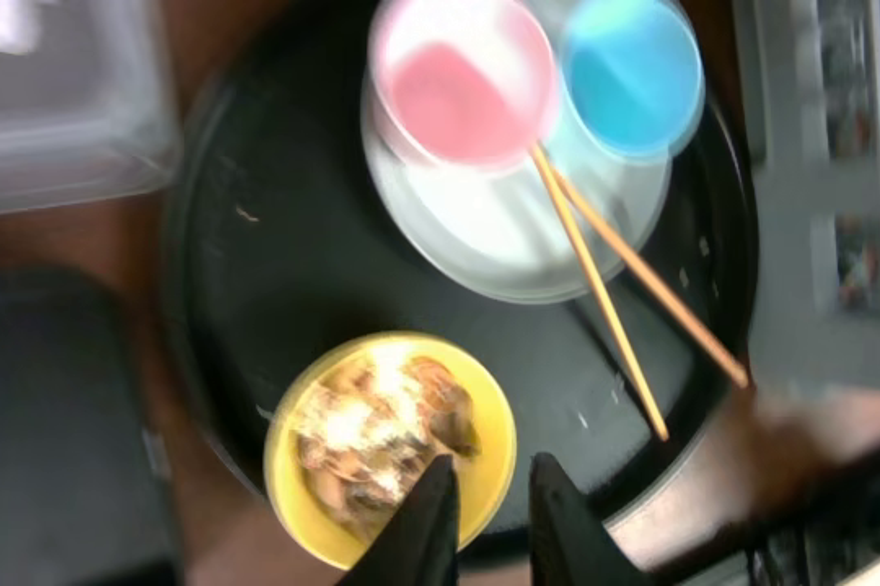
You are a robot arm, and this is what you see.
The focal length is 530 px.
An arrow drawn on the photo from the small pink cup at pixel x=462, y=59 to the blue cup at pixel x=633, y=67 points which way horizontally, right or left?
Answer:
Right.
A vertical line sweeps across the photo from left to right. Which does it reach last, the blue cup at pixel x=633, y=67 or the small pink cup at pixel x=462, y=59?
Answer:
The blue cup.
